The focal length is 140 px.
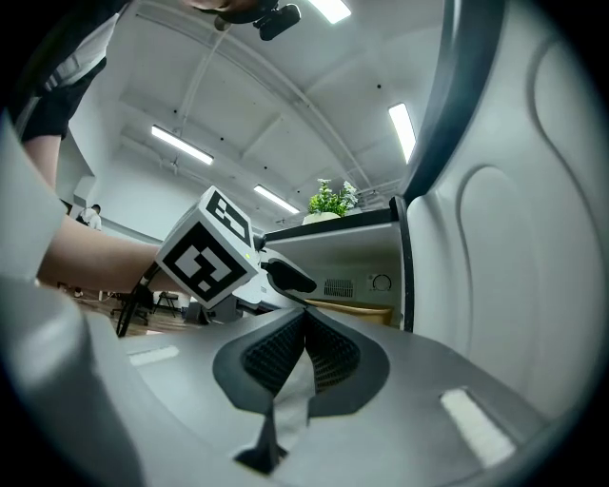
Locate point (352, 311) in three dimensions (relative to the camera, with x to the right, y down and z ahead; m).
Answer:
(0.072, 0.109, 0.199)

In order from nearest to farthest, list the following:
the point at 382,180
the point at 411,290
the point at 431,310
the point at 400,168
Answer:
the point at 431,310, the point at 411,290, the point at 400,168, the point at 382,180

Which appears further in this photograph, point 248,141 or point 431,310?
point 248,141

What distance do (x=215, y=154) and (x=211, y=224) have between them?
3.195m

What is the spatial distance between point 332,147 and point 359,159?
23.94 inches

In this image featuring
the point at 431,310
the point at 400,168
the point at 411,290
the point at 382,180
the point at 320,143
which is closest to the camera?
the point at 431,310

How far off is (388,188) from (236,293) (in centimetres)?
331.3

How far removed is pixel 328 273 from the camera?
0.424 m

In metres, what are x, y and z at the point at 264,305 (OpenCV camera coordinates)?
(-0.042, 0.068, 0.138)

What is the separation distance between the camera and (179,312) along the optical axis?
91.54 inches

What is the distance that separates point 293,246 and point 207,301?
205 mm

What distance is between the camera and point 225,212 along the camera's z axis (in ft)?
0.380

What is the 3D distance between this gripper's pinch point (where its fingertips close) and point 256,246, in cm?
8.5

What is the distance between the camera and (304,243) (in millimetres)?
268

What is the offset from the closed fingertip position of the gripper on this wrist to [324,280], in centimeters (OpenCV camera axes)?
(6.5, 7.1, 32.2)

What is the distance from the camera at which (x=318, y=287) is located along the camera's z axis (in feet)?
1.416

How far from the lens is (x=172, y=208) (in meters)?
2.501

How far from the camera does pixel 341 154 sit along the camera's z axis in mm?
2464

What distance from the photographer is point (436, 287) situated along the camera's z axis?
6.5cm

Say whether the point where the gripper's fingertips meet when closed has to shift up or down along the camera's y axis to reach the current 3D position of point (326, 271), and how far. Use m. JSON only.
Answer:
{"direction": "down", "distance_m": 0.044}

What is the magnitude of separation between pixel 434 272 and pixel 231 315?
16.5 centimetres

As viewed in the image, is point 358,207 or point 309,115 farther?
point 358,207

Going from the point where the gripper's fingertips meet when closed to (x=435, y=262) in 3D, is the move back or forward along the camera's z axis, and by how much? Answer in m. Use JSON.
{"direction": "back", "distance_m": 0.038}

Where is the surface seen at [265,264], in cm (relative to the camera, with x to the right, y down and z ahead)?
(-5.2, 3.3, 18.0)

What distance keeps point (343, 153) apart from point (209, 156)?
2.368 meters

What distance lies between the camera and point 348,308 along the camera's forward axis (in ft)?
0.672

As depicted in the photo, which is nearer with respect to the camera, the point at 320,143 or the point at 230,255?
the point at 230,255
